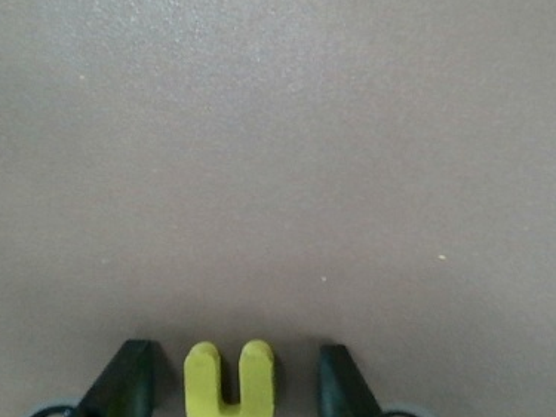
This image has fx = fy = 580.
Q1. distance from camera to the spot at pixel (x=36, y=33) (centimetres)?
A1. About 15.6 centimetres.

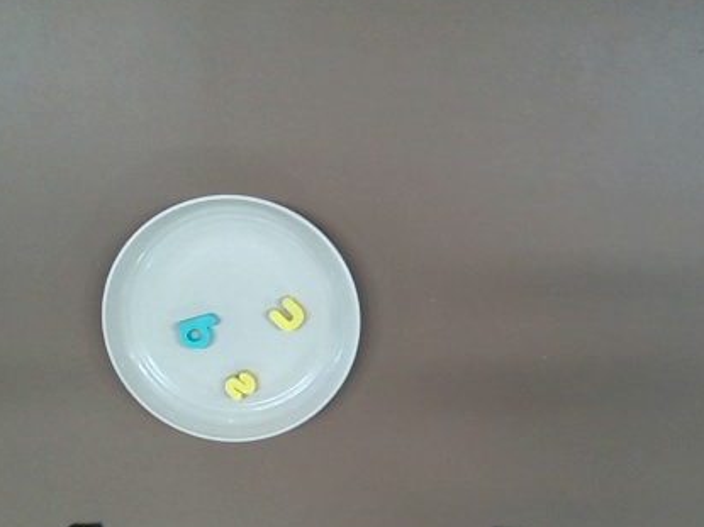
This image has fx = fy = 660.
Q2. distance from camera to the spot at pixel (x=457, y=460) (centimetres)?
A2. About 56.4 centimetres.

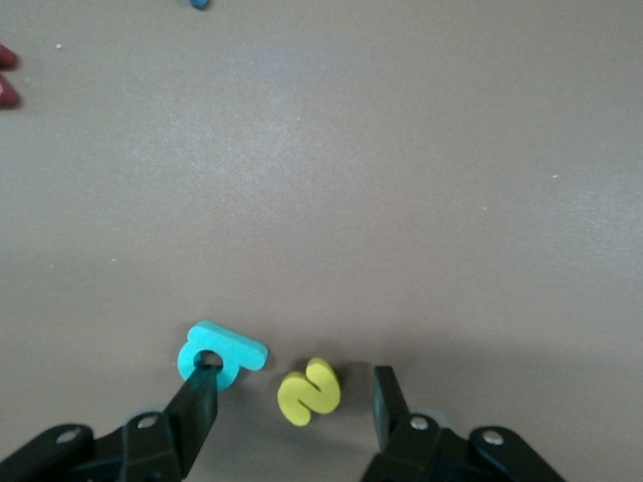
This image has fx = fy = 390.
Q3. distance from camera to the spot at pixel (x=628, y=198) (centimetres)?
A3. About 16.0 centimetres.

